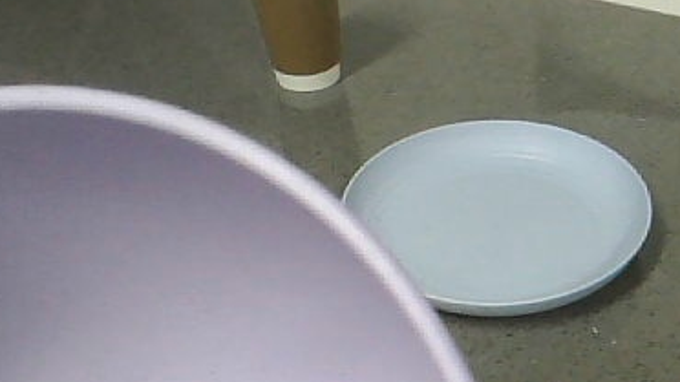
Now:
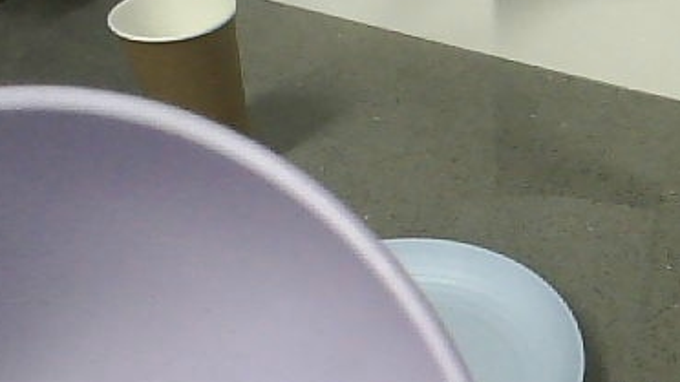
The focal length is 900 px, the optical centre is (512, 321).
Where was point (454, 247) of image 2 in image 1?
[528, 128]
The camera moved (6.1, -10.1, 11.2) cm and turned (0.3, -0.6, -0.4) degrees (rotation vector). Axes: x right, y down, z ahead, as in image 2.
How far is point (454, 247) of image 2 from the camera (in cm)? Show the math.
Same point in image 1: (528, 128)
Lens distortion: small
Corrected for the turn = (528, 128) rotated by (-0.3, 0.6, 0.4) degrees = (539, 133)
Disparity in y = 133 - 247 = -114 px
Pixels from centre = 133 - 321 = -188 px
Depth = (focal length * move down - pixels from centre * move ahead) / disparity = (900 * (-10.1) - (-188) * 11.2) / (-114) = (-9090 - (-2105.6)) / (-114) = -6984.4 / (-114) = 61.3 cm
